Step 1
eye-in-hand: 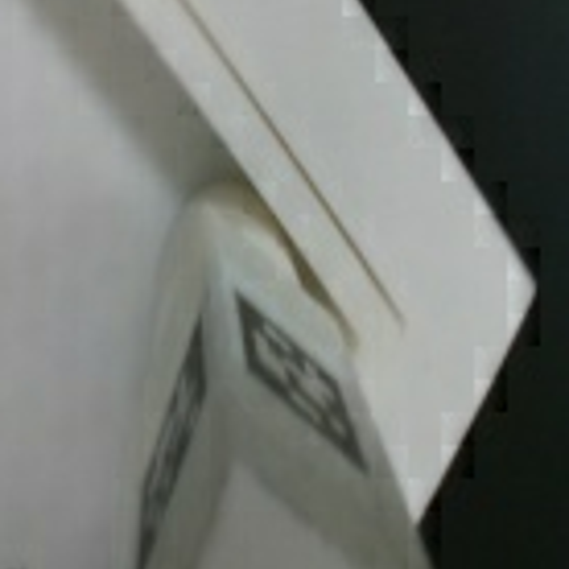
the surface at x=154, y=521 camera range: 91 millimeters
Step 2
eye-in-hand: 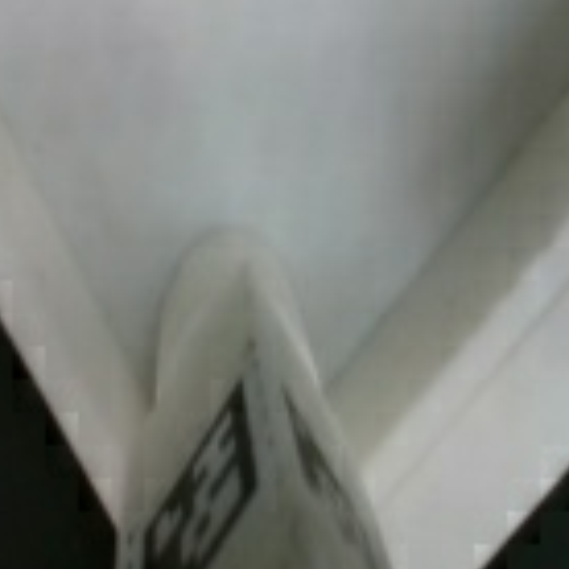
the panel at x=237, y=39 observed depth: 139 millimeters
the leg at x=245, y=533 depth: 75 millimeters
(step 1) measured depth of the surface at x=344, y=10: 126 millimeters
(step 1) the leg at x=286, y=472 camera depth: 74 millimeters
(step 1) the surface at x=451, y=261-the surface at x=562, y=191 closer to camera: The surface at x=451, y=261
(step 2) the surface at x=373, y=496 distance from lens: 134 millimeters
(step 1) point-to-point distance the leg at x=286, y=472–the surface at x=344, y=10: 68 millimeters
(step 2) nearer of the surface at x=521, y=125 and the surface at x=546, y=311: The surface at x=546, y=311
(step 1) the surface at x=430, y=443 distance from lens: 144 millimeters
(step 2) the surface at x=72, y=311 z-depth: 130 millimeters
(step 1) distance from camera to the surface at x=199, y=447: 81 millimeters
